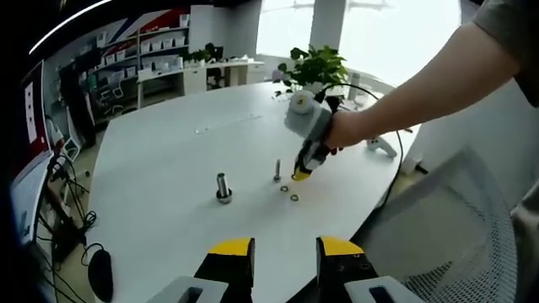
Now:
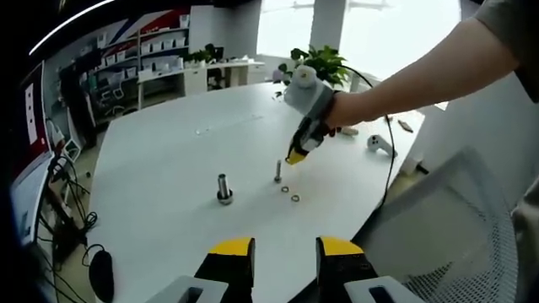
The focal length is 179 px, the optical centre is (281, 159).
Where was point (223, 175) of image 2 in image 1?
[222, 175]
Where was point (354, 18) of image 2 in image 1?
[354, 18]
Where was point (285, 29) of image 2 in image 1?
[285, 28]
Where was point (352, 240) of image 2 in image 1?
[351, 240]
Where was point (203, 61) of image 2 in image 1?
[203, 60]
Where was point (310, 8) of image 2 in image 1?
[310, 8]
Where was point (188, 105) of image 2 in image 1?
[187, 104]
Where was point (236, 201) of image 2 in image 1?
[235, 200]
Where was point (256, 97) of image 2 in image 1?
[255, 97]
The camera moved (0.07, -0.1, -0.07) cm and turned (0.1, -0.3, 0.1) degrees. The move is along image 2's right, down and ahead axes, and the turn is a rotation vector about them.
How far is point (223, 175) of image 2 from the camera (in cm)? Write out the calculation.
In image 1: (222, 175)
Lens distortion: small
Without the rotation = (222, 175) rotated by (-0.1, 0.3, -0.1) degrees = (223, 175)
Parallax in x = 223 - 223 = 0 px, too small to triangulate
Estimated depth ~ 33.8 cm
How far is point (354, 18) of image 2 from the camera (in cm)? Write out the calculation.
In image 1: (354, 18)
Lens distortion: too large to triangulate
Estimated depth ~ 203.6 cm
